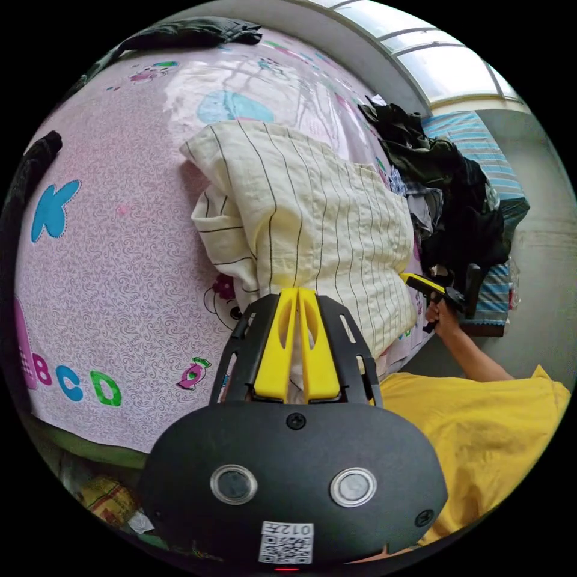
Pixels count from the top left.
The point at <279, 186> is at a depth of 123 millimetres.
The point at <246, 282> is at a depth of 144 millimetres.
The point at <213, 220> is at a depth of 114 millimetres.
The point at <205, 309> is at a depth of 153 millimetres.
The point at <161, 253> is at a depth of 126 millimetres.
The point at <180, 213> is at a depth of 134 millimetres.
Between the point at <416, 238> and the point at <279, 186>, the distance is 675 millimetres.
